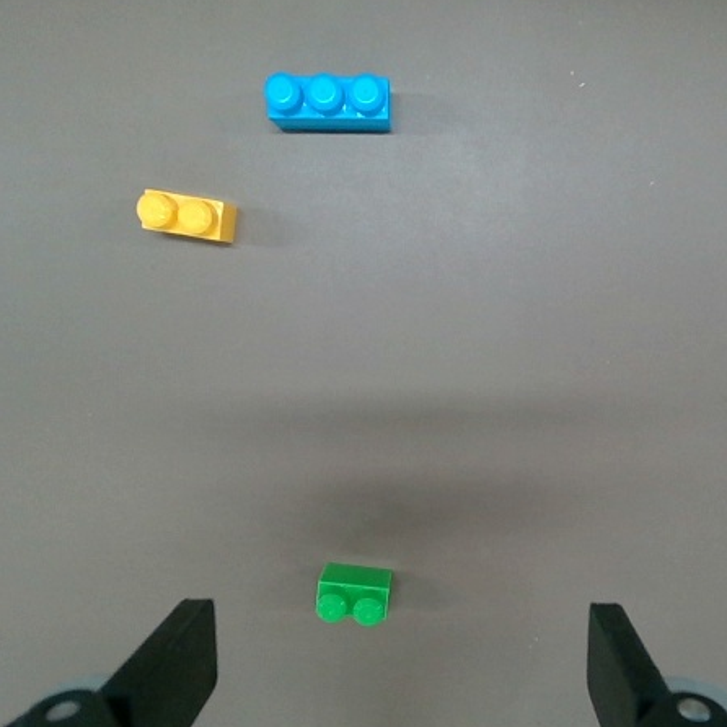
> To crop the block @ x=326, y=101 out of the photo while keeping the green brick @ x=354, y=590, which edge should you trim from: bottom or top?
top
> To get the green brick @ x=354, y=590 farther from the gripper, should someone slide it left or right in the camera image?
left
